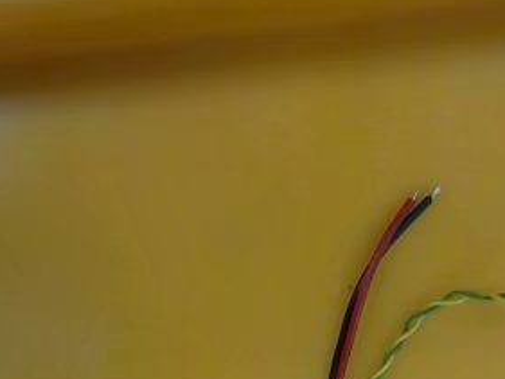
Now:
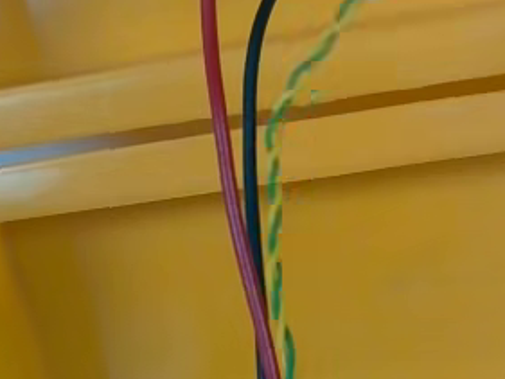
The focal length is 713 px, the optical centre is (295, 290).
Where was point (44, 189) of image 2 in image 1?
out of view
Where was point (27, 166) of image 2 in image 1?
out of view
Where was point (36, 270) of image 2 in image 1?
out of view
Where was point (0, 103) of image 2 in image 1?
out of view
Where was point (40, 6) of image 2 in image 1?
out of view
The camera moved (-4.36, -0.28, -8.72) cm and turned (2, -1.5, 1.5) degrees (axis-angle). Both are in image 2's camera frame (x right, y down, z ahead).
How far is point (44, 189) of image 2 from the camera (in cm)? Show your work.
Match in image 1: out of view, so can't triangulate
Depth: about 18.7 cm
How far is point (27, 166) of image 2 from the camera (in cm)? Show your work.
Match in image 1: out of view, so can't triangulate
Depth: about 18.5 cm
